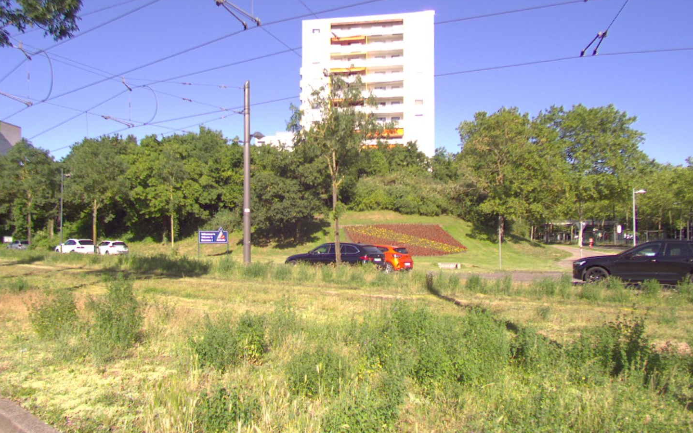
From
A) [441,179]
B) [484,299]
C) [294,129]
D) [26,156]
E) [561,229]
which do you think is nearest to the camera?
[484,299]

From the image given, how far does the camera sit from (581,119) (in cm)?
7215

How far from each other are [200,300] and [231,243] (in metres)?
33.8

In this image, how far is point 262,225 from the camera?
3789 cm

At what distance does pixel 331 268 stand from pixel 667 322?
382 inches

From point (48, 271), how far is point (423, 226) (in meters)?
32.4

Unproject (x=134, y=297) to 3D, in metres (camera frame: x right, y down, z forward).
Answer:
(-3.74, 1.39, 8.14)

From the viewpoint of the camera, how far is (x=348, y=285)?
1386 centimetres

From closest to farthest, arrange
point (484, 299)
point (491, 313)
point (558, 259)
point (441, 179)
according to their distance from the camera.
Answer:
point (491, 313)
point (484, 299)
point (558, 259)
point (441, 179)

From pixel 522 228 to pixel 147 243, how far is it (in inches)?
1608

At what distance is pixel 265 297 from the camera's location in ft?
35.9

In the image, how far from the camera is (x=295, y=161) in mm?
36469

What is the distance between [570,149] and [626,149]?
6652 millimetres

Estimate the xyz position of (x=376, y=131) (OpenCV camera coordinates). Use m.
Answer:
(1.13, -3.23, 19.18)

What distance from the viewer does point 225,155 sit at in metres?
50.6

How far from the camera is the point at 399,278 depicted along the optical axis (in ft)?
45.6

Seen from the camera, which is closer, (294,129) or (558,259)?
(294,129)

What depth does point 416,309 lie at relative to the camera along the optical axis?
9866 mm

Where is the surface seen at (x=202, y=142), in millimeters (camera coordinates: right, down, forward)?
(-16631, -8248, 54230)

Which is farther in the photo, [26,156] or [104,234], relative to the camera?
[104,234]

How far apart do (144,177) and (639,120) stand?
202 feet

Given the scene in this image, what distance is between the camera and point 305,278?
1485 centimetres

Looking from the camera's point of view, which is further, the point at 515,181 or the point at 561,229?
the point at 561,229
